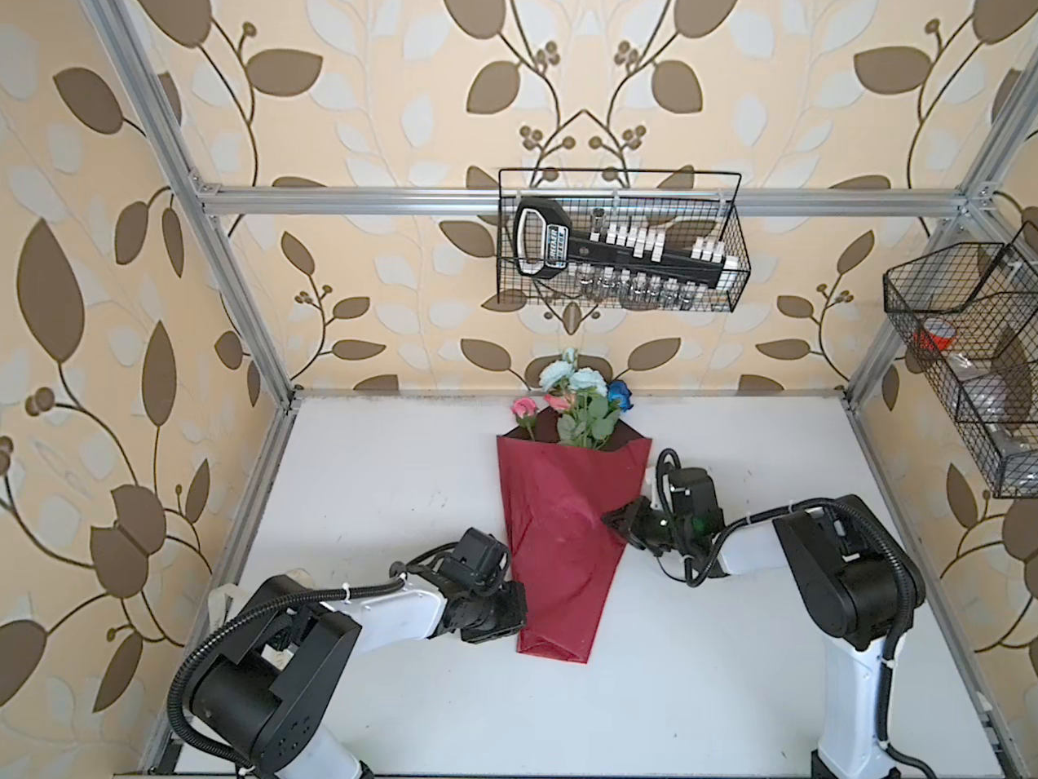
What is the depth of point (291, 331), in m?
1.16
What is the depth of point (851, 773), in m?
0.63
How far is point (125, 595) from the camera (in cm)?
80.7
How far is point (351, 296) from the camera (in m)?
1.10
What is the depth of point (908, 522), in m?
1.09
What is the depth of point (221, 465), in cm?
104.3
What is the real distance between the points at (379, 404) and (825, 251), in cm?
87.2
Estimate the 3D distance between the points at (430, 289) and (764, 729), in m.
0.88
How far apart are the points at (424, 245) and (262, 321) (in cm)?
36.6
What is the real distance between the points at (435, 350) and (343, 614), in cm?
77.3
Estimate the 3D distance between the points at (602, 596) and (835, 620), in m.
0.43
